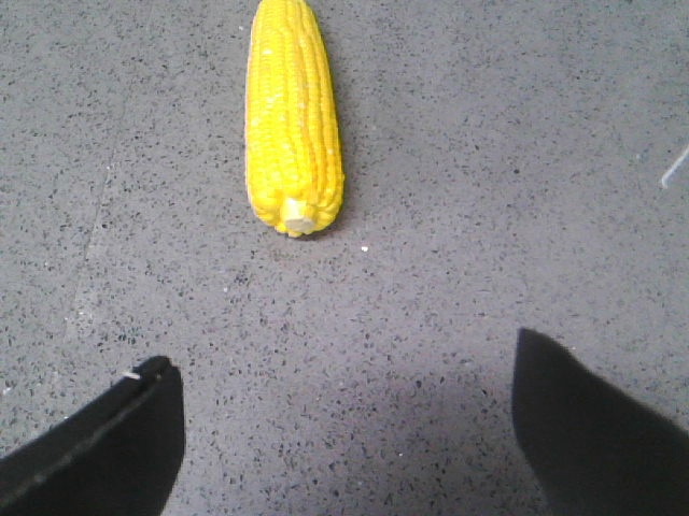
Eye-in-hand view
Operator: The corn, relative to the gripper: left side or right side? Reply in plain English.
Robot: From what I can see, left.
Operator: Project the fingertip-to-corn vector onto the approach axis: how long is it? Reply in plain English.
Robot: Something like 17.5 cm.
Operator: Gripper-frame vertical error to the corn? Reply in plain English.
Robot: 3.6 cm up in the wrist view.
